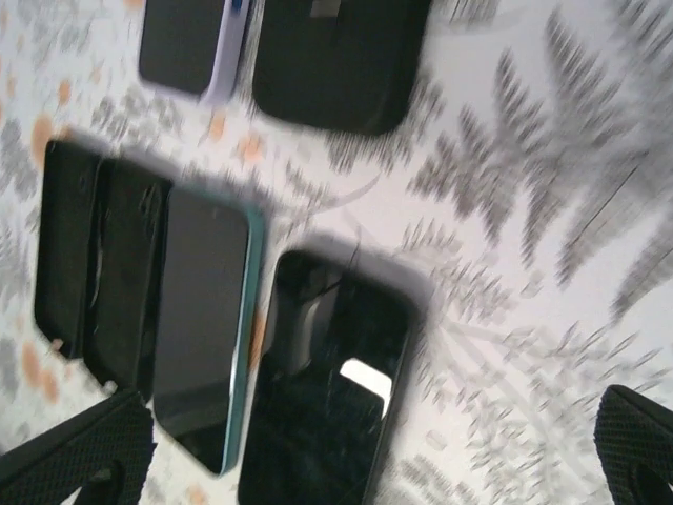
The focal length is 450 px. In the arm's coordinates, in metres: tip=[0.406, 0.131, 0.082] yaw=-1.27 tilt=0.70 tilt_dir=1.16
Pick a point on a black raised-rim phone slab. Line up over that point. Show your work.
Black raised-rim phone slab: at (343, 320)
Spot straight below the gripper: (493, 351)
Error right in the picture ≈ -0.059 m
Error up in the picture ≈ 0.007 m
Picture right, in the arm's axes = (cos(yaw), sin(yaw)) = (cos(-1.27), sin(-1.27)) = (0.296, -0.955)
Picture up, in the arm's axes = (-sin(yaw), cos(yaw)) = (0.955, 0.296)
Move = error right · picture right + error up · picture up = -0.059 · (0.296, -0.955) + 0.007 · (0.955, 0.296) = (-0.011, 0.058) m
Target = tip + move = (0.406, 0.131) + (-0.011, 0.058) = (0.395, 0.189) m
Distance to move = √((-0.011)² + 0.058²) = 0.059 m
Lined up already (within 0.02 m)? 0.059 ≥ 0.02, so no
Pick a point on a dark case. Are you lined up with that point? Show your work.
Dark case: at (102, 226)
Spot straight below the gripper: (493, 351)
Error right in the picture ≈ -0.258 m
Error up in the picture ≈ 0.053 m
Picture right, in the arm's axes = (cos(yaw), sin(yaw)) = (cos(-1.27), sin(-1.27)) = (0.296, -0.955)
Picture up, in the arm's axes = (-sin(yaw), cos(yaw)) = (0.955, 0.296)
Move = error right · picture right + error up · picture up = -0.258 · (0.296, -0.955) + 0.053 · (0.955, 0.296) = (-0.026, 0.262) m
Target = tip + move = (0.406, 0.131) + (-0.026, 0.262) = (0.380, 0.393) m
Distance to move = √((-0.026)² + 0.262²) = 0.263 m
Lined up (within 0.02 m)? 0.263 ≥ 0.02, so no
